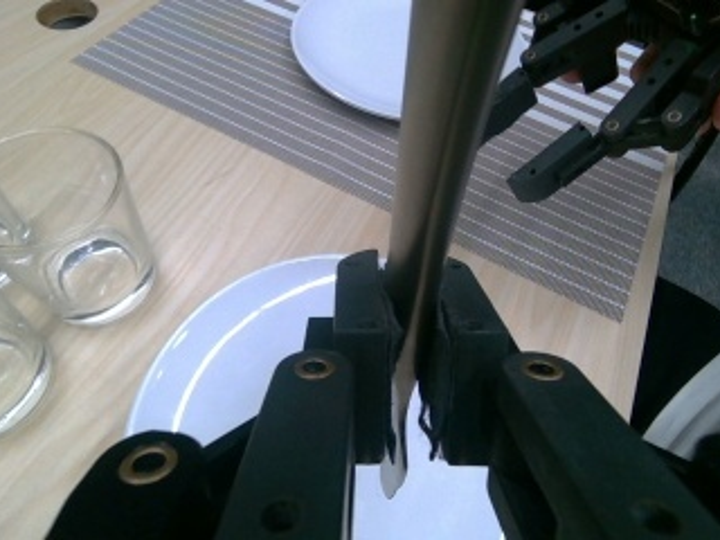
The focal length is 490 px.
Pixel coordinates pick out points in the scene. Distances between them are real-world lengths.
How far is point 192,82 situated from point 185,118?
0.042 meters

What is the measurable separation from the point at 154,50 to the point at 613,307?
0.403m

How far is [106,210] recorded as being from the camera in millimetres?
217

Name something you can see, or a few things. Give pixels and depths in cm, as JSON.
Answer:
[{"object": "knife", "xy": [444, 136], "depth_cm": 6.0}, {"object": "plate", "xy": [221, 347], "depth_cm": 26.1}]

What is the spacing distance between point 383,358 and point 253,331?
0.200 metres

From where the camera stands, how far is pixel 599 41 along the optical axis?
0.231 m

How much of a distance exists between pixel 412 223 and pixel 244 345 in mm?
211

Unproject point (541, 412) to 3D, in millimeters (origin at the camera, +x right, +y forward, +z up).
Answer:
(24, 63, -19)

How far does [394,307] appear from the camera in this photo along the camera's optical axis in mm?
90

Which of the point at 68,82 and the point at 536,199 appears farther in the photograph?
the point at 68,82

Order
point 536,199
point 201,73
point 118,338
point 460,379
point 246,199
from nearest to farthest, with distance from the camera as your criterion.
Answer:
point 460,379, point 536,199, point 118,338, point 246,199, point 201,73

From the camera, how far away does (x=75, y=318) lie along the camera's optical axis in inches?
10.31

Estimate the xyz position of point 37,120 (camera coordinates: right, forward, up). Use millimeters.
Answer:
(-236, 353, 109)

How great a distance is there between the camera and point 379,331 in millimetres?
80

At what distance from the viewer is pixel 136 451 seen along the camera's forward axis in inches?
2.39

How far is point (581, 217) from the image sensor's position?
348mm

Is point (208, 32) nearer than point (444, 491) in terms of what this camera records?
No

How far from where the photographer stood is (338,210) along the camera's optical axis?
1.093 ft
